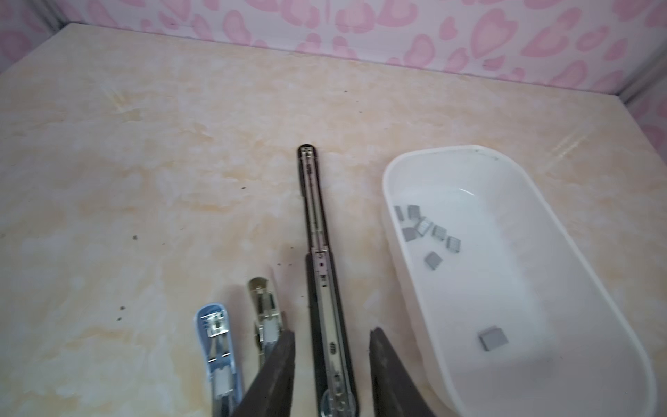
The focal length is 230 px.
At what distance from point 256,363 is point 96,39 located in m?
0.65

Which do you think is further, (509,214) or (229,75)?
(229,75)

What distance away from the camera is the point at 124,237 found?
27.2cm

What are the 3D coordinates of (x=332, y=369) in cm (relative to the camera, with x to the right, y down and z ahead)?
(0.1, 12.4, 19.2)

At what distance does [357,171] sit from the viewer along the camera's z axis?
1.088 feet

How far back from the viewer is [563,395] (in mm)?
212

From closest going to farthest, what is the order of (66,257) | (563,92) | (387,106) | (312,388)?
(312,388)
(66,257)
(387,106)
(563,92)

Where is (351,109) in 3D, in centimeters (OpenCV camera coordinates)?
(3.3, -15.7, 39.5)

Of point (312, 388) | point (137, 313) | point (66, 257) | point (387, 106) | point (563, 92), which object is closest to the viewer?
point (312, 388)

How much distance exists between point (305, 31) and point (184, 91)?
257 mm

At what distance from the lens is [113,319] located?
231 mm

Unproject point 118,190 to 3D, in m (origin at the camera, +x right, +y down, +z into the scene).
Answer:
(-0.276, -0.023, 0.302)

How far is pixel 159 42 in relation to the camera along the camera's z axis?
0.47m

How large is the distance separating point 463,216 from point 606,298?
0.14m

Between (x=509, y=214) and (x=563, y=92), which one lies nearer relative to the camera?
(x=509, y=214)

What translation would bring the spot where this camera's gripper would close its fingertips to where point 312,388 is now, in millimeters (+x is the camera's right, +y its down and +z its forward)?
(-16, 101, 116)

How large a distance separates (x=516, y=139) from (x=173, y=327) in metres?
0.53

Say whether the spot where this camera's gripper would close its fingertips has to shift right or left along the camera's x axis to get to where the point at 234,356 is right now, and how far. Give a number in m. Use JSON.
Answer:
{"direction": "left", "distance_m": 0.085}

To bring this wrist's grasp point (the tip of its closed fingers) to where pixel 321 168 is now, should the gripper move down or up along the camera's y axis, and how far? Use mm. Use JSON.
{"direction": "up", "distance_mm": 105}

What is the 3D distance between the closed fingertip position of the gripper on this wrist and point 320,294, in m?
0.13

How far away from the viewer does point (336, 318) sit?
0.698 ft

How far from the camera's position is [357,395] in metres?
0.21

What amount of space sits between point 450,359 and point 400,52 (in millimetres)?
501

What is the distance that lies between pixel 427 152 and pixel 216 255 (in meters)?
0.26

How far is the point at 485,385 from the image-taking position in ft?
0.71

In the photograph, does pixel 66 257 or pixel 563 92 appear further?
pixel 563 92

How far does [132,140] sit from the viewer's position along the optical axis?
0.34 meters
